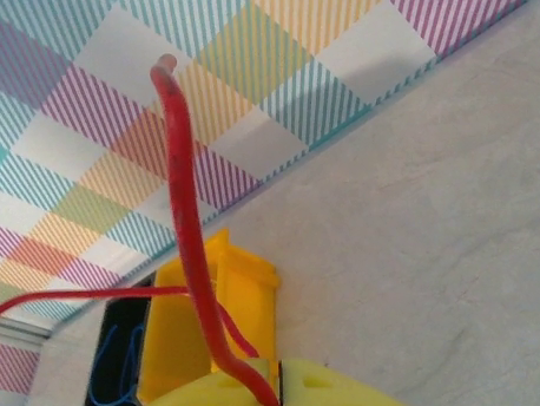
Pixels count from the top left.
point (532,274) depth value (cm): 30.0
depth to point (416,40) (cm): 45.6
farther item, point (440,92) vs point (301,378): point (440,92)
closer one (point (145,390), point (492,226)): point (492,226)
camera-to-point (262,247) distance (cm): 53.1
point (492,226) to point (440,92) dist (cm): 15.2
d(point (262,247), point (145,390)) (cm): 19.3
